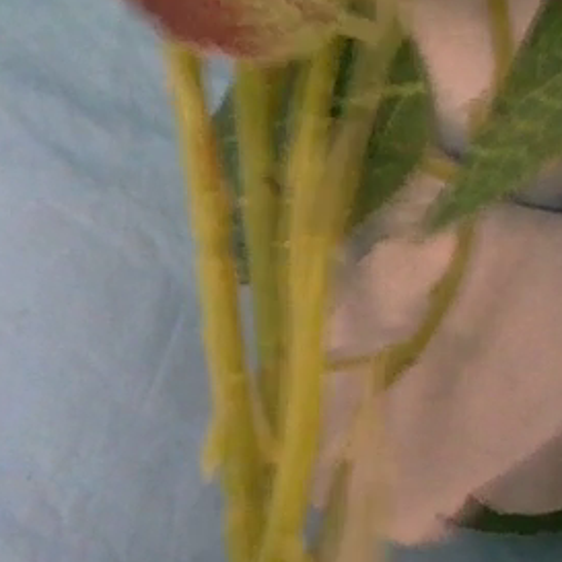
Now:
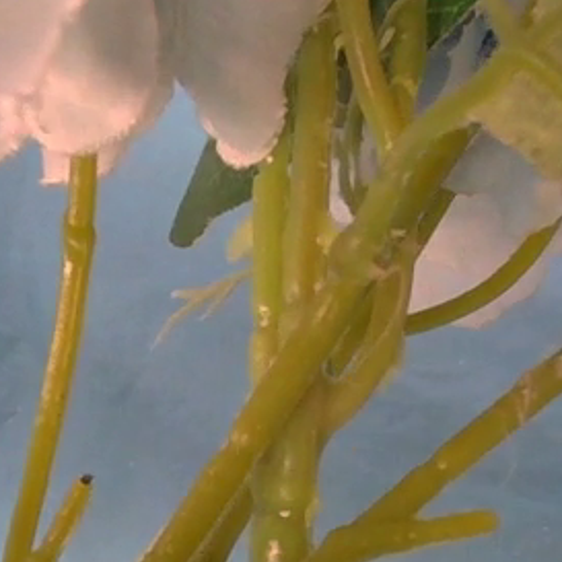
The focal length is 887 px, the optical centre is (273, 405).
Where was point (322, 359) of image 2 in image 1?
moved
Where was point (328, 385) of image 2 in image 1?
moved
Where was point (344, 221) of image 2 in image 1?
moved
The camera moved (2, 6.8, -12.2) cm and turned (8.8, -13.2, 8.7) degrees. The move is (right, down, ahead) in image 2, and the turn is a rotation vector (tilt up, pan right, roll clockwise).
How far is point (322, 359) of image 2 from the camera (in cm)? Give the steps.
Match in image 1: it moved, so can't triangulate
Depth: about 9.2 cm
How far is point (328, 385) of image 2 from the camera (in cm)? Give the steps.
Match in image 1: it moved, so can't triangulate
Depth: about 9.5 cm
